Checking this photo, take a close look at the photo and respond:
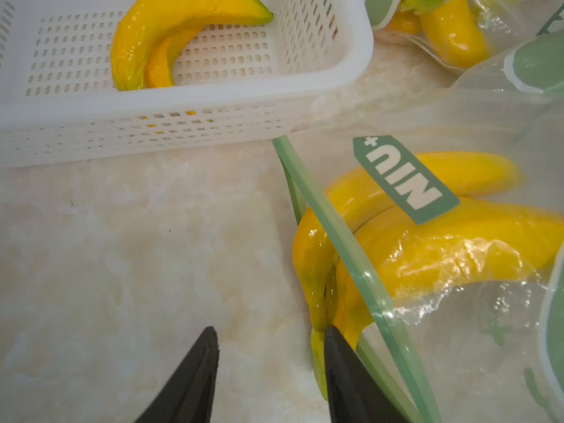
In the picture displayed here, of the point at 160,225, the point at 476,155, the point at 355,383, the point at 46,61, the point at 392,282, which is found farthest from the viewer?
the point at 46,61

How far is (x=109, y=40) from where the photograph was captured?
0.815ft

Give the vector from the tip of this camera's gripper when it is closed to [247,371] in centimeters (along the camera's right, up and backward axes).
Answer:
(-2.3, -6.6, -8.6)

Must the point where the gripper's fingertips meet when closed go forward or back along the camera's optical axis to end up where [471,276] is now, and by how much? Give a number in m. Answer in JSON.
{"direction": "forward", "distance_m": 0.021}

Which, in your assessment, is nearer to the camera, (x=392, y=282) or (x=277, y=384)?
(x=392, y=282)

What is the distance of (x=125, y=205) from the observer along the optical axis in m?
0.209

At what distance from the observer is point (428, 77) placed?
10.36 inches

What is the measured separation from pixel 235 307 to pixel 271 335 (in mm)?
35

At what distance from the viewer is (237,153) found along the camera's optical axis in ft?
0.751

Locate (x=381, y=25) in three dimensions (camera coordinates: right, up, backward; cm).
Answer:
(9.3, 16.4, -22.3)

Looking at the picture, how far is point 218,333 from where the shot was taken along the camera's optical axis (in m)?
0.188

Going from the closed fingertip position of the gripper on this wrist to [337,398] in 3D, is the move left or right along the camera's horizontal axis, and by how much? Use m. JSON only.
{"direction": "right", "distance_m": 0.023}

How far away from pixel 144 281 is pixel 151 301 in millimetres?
17

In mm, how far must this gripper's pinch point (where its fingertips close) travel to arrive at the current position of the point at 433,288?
79

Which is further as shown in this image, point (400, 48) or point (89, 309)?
point (400, 48)

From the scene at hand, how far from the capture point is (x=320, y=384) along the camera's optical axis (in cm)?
18.0

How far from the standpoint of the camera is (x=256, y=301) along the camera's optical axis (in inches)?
7.72

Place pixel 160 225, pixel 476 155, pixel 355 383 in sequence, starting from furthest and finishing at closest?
pixel 160 225 > pixel 476 155 > pixel 355 383

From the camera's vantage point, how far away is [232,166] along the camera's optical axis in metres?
0.225

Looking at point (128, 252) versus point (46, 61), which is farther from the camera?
point (46, 61)

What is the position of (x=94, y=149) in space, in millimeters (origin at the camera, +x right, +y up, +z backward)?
(-164, 51, -199)

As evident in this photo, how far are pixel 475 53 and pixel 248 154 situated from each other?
22.9 cm

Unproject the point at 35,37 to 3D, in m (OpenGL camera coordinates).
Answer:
(-0.272, 0.179, -0.244)

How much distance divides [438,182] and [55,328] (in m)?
0.284

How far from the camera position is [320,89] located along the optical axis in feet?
0.432

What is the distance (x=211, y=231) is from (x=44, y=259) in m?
0.141

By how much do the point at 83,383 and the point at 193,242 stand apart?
0.400 ft
